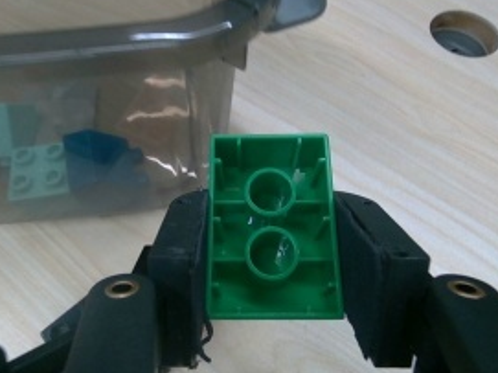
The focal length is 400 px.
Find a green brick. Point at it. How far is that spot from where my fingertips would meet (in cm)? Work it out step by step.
Where the fingertips would meet: at (268, 219), depth ≈ 11.2 cm
Green brick: at (272, 265), depth ≈ 9.3 cm
Ahead = object depth − fingertip depth = 9.3 − 11.2 = -1.9 cm
Right of the fingertips ≈ 0.0 cm
Down from the fingertips ≈ 1.0 cm
Total distance = √(ahead² + right² + down²) = √((-1.9)² + 0.0² + 1.0²) = 2.1 cm
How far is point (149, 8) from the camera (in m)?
0.296
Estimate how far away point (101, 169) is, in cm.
17.7
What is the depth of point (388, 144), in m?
0.244
